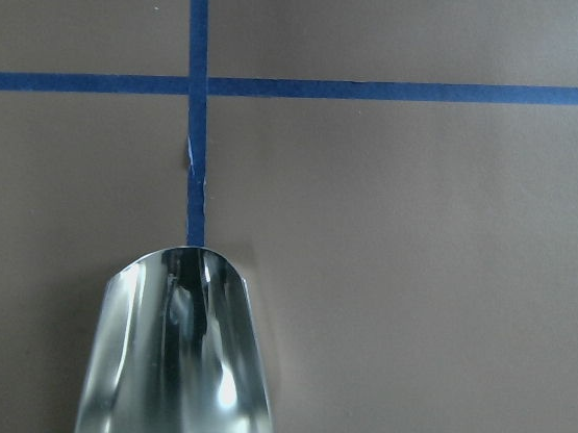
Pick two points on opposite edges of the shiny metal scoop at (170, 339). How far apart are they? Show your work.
Real size ≈ 8.1 cm
Endpoints: (95, 339), (255, 339)
Apparent size = 255 − 95 = 160 px
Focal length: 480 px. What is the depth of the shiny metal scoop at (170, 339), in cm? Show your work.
Distance from the camera = focal length × real size ÷ apparent size = 480 × 8.1 ÷ 160 = 24.3 cm
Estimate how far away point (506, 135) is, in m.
0.278
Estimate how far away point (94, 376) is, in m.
0.243
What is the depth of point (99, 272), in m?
0.270
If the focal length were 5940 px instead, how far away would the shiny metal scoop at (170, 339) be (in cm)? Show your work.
Distance from the camera = focal length × real size ÷ apparent size = 5940 × 8.1 ÷ 160 = 300.7 cm
